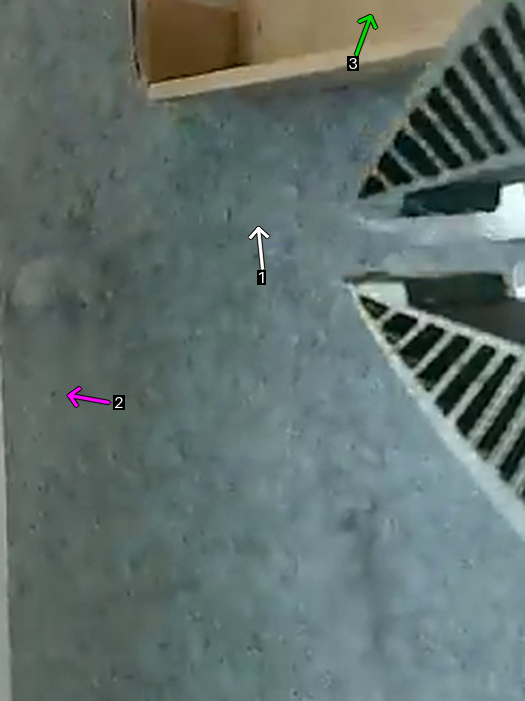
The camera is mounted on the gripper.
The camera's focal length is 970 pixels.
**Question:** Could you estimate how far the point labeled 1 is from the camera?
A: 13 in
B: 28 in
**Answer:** A: 13 in

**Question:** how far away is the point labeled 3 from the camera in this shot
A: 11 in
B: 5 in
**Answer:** A: 11 in

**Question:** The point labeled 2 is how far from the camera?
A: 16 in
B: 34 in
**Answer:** A: 16 in

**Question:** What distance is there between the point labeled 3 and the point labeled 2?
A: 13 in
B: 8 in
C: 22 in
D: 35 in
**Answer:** B: 8 in

